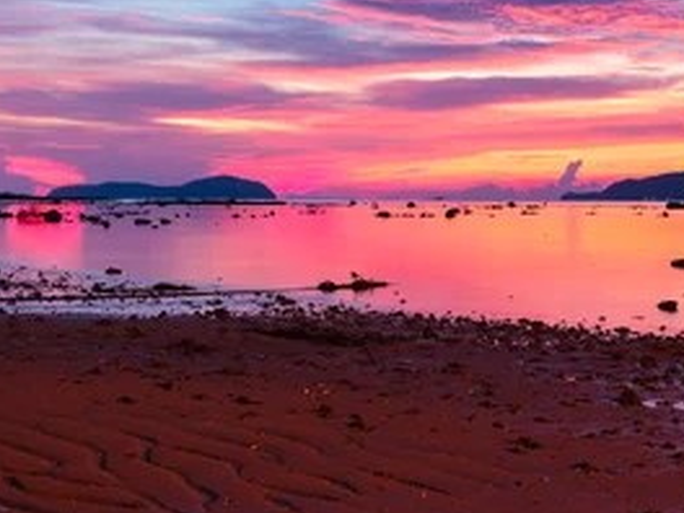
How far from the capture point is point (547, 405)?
14599mm

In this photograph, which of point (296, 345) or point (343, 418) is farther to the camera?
point (296, 345)

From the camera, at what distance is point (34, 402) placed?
1342 cm

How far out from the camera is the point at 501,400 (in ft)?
49.1

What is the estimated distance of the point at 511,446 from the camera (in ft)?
38.7

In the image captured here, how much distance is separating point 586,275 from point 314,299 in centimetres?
1836

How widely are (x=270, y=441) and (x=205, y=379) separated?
4.44m

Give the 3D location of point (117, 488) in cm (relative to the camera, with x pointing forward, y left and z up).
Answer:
(974, 200, -208)

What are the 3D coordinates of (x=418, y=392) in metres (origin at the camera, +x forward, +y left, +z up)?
(15.43, -1.10, -1.95)

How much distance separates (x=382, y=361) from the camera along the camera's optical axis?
18922 millimetres

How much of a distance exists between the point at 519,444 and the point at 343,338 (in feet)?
33.1

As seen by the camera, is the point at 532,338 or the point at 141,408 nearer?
the point at 141,408

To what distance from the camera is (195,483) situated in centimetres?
1003

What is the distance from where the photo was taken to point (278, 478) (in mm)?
10229

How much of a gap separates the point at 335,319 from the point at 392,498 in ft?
54.7

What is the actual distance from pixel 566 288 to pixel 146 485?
33.0 meters

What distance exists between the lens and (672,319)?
97.4 ft

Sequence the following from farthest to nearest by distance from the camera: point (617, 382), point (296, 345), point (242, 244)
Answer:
point (242, 244) > point (296, 345) > point (617, 382)

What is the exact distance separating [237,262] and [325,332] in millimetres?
32169

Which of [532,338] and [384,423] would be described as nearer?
[384,423]

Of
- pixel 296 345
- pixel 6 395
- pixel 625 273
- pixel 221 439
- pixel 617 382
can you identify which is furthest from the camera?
pixel 625 273

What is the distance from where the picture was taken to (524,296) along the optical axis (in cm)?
3778

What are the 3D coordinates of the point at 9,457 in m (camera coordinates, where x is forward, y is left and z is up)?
(10.69, 3.26, -1.97)
